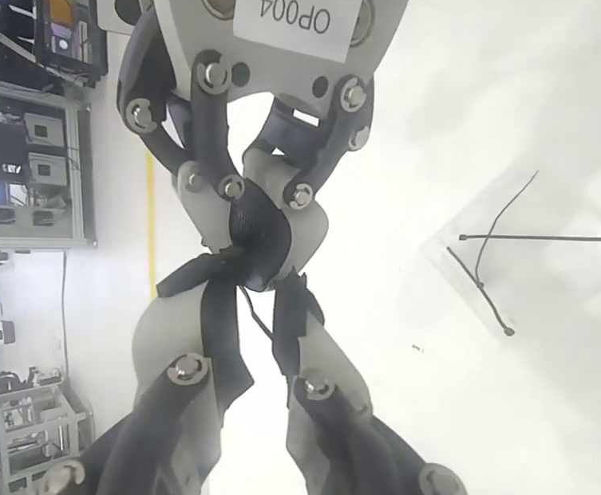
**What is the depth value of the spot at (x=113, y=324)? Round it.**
About 9 ft.

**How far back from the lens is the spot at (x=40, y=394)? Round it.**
About 12 ft.

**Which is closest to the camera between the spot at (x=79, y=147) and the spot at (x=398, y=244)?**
The spot at (x=398, y=244).

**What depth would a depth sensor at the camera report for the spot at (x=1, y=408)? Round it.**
About 11 ft.

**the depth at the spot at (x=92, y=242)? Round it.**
About 10 ft.

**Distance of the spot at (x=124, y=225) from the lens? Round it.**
About 8 ft.

